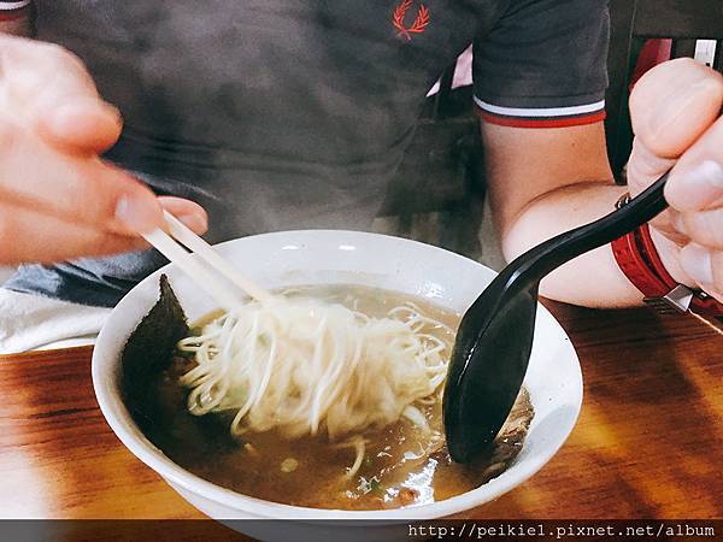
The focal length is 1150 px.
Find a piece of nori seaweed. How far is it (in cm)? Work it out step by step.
Location: (166, 398)
Edge pixels: (162, 275), (186, 453)
Apparent size = √((186 - 162)² + (453 - 275)²) = 180 px
Actual size ≈ 8.1 cm
Depth = focal length · actual size / apparent size = 1150 · 8.1 / 180 = 51.8 cm
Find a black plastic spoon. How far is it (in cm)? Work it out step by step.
Location: (513, 328)
Edge pixels: (446, 434), (663, 176)
Apparent size = √((663 - 446)² + (434 - 176)²) = 337 px
Actual size ≈ 15.0 cm
Depth = focal length · actual size / apparent size = 1150 · 15.0 / 337 = 51.2 cm
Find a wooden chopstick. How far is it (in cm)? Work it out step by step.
Location: (199, 269)
Edge pixels: (156, 229), (265, 300)
Apparent size = √((265 - 156)² + (300 - 229)²) = 130 px
Actual size ≈ 6.0 cm
Depth = focal length · actual size / apparent size = 1150 · 6.0 / 130 = 53.1 cm
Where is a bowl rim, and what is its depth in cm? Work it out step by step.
Location: (291, 511)
Edge pixels: (99, 402), (551, 457)
Apparent size = √((551 - 99)² + (457 - 402)²) = 455 px
Actual size ≈ 17.4 cm
Depth = focal length · actual size / apparent size = 1150 · 17.4 / 455 = 44.0 cm
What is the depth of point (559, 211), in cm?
73.2
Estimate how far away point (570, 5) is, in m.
0.770
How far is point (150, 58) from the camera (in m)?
0.686
